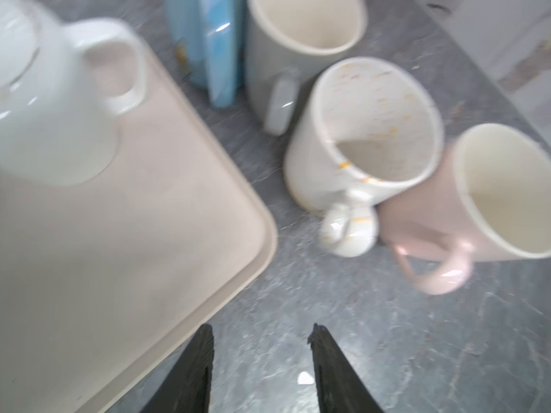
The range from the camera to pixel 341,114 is 8.0 inches.
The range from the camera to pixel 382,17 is 13.0 inches.
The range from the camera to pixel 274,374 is 7.1 inches.
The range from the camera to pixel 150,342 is 6.6 inches.
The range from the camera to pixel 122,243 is 7.1 inches.
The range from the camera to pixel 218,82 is 6.6 inches.
